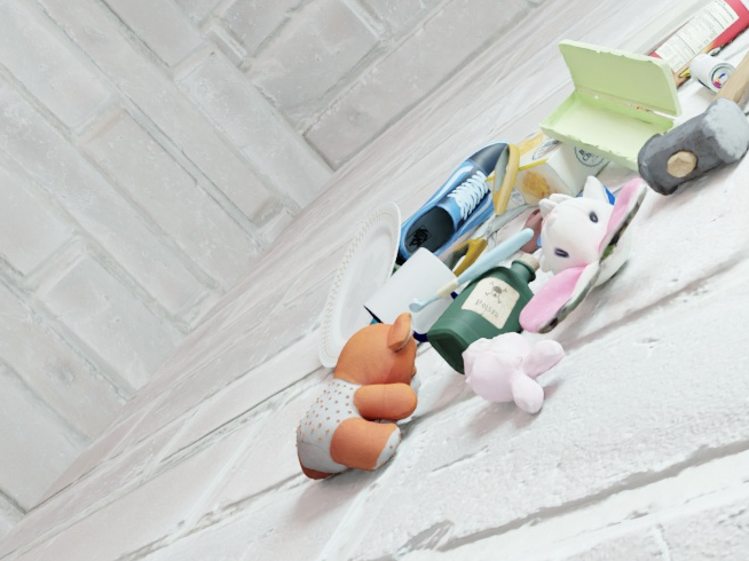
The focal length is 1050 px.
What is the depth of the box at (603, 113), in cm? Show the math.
Opposite edges: (562, 103), (674, 126)
Physical size parallel to the image plane ≈ 12.7 cm
Apparent size = sqrt((674 - 562)^2 + (126 - 103)^2) = 114 px
Distance = focal length * physical size / apparent size = 1050 * 12.7 / 114 = 117.0 cm
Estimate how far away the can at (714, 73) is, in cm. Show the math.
Opposite edges: (692, 59), (726, 81)
Physical size parallel to the image plane ≈ 4.4 cm
Apparent size = sqrt((726 - 692)^2 + (81 - 59)^2) = 40 px
Distance = focal length * physical size / apparent size = 1050 * 4.4 / 40 = 115.5 cm
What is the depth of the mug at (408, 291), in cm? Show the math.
Opposite edges: (425, 249), (379, 322)
Physical size parallel to the image plane ≈ 10.0 cm
Apparent size = sqrt((425 - 379)^2 + (322 - 249)^2) = 86 px
Distance = focal length * physical size / apparent size = 1050 * 10.0 / 86 = 122.1 cm
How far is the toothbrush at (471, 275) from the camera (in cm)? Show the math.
Opposite edges: (410, 310), (534, 232)
Physical size parallel to the image plane ≈ 14.1 cm
Apparent size = sqrt((534 - 410)^2 + (310 - 232)^2) = 146 px
Distance = focal length * physical size / apparent size = 1050 * 14.1 / 146 = 101.4 cm
